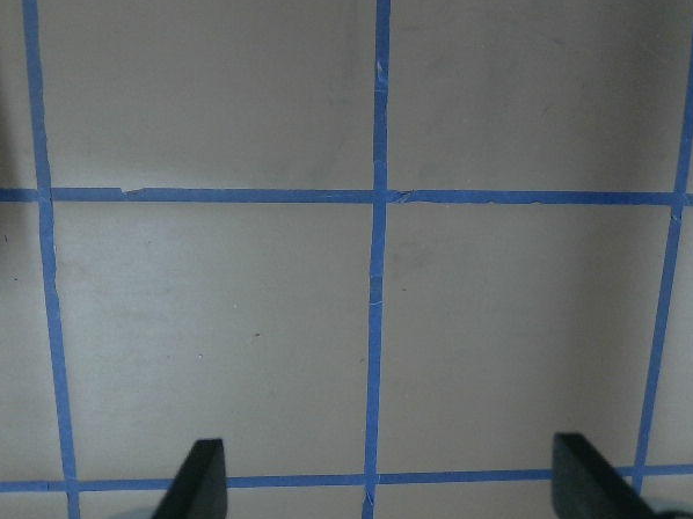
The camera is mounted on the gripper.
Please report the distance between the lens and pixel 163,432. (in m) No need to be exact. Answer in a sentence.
Pixel 163,432 lies at roughly 0.44 metres from the camera.
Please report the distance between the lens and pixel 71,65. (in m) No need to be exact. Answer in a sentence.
Pixel 71,65 lies at roughly 0.38 metres from the camera.
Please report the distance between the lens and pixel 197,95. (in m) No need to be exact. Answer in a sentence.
Pixel 197,95 lies at roughly 0.39 metres from the camera.
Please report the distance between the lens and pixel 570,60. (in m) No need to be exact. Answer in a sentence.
Pixel 570,60 lies at roughly 0.40 metres from the camera.
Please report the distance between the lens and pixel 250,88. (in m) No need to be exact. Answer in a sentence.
Pixel 250,88 lies at roughly 0.39 metres from the camera.
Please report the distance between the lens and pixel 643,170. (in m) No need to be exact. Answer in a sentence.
Pixel 643,170 lies at roughly 0.42 metres from the camera.
